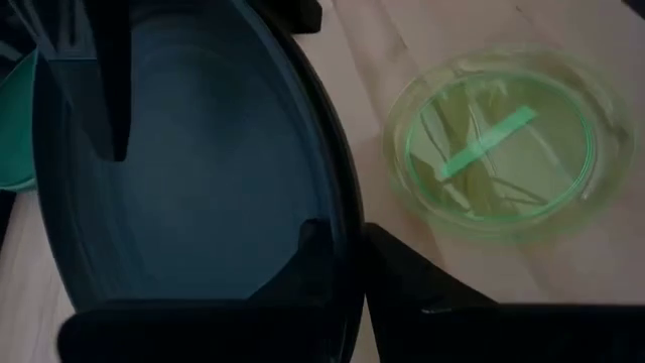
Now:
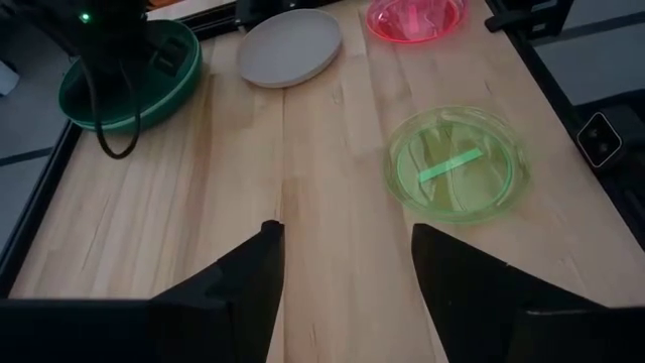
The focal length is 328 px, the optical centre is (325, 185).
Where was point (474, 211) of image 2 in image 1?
[545, 212]
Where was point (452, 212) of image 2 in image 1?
[510, 220]
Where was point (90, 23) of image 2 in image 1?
moved
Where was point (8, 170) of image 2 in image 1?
hidden
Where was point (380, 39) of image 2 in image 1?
out of view
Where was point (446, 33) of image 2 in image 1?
out of view
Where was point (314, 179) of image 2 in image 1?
hidden
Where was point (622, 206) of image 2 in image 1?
out of view
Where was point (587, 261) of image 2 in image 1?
out of view
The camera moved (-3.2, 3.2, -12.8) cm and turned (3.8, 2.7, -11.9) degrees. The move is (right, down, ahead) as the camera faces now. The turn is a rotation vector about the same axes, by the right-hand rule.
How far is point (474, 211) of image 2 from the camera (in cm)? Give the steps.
Match in image 1: (545, 212)
Lens distortion: small
Without the rotation = (545, 212) rotated by (-3.8, -2.7, 11.9) degrees = (514, 275)
Parallax in y = 275 - 211 = 64 px
Pixels from centre = 275 - 185 = 90 px
Depth = (focal length * move down - pixels from centre * move ahead) / parallax = (328 * 3.2 - 90 * (-12.8)) / 64 = (1049.6 - (-1152)) / 64 = 2201.6 / 64 = 34.4 cm
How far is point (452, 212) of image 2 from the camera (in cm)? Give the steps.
Match in image 1: (510, 220)
Lens distortion: small
Without the rotation = (510, 220) rotated by (-3.8, -2.7, 11.9) degrees = (479, 276)
Parallax in y = 276 - 212 = 64 px
Pixels from centre = 276 - 185 = 91 px
Depth = (focal length * move down - pixels from centre * move ahead) / parallax = (328 * 3.2 - 91 * (-12.8)) / 64 = (1049.6 - (-1164.8)) / 64 = 2214.4 / 64 = 34.6 cm
